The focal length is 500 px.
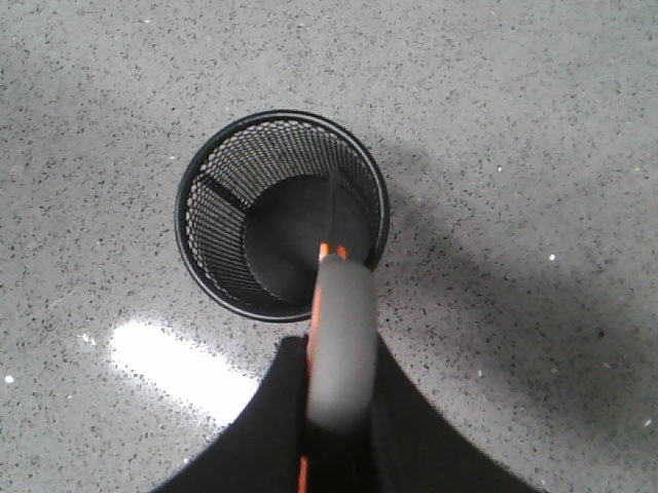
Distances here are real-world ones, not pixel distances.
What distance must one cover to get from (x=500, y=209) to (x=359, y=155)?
124mm

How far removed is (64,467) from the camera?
293 mm

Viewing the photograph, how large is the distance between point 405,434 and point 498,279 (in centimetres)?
23.3

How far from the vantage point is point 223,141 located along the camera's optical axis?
21.7 cm

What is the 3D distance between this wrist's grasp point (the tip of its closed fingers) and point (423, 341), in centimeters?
18.1

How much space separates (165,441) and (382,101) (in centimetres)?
23.9

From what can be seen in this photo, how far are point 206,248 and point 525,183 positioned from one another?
18.7 centimetres

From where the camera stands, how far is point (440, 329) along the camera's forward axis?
28.9 cm

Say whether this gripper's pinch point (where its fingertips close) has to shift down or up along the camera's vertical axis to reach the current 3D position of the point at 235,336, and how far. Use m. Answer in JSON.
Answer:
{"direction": "down", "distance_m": 0.028}

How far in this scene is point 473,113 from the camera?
0.307 metres

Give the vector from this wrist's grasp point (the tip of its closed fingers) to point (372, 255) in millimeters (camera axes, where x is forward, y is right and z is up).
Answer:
(89, 16, 24)

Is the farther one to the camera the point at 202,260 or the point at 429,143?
the point at 429,143

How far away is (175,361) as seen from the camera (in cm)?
29.8

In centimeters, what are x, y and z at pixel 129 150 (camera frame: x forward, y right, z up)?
(32.1, -12.9, 5.4)

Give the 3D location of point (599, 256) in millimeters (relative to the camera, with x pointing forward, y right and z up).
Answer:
(288, 151, -12)

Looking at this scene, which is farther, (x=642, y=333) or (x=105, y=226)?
(x=105, y=226)

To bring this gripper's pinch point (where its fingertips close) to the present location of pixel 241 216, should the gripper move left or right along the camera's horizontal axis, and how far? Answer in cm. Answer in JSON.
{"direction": "left", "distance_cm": 5.3}

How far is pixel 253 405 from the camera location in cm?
8.4

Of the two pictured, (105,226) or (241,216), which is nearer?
(241,216)

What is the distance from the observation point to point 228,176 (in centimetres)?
24.2

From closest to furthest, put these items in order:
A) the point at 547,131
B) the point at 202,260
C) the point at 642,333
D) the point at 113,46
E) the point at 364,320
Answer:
the point at 364,320
the point at 202,260
the point at 642,333
the point at 547,131
the point at 113,46

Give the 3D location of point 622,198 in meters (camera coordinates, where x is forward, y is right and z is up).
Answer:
(0.292, 0.166, 0.021)

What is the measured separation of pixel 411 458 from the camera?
0.221ft

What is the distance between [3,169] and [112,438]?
0.183 metres

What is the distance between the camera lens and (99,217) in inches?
12.41

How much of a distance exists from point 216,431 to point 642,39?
0.342 meters

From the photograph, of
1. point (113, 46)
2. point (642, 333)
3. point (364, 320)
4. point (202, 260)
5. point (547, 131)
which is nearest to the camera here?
point (364, 320)
